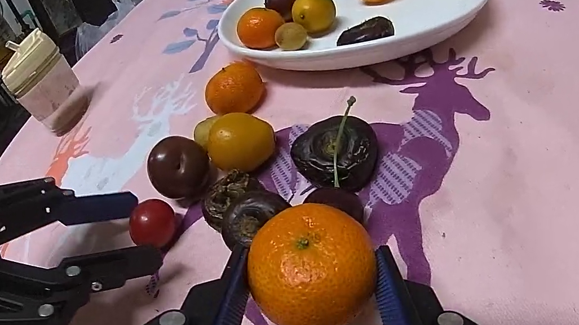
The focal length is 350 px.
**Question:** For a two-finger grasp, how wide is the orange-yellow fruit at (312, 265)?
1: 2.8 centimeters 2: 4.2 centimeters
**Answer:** 2

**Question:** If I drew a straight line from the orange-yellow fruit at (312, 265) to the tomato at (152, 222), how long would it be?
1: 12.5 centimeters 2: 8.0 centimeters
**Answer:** 1

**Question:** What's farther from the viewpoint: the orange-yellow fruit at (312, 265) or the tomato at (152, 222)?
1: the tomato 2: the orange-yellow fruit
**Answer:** 1

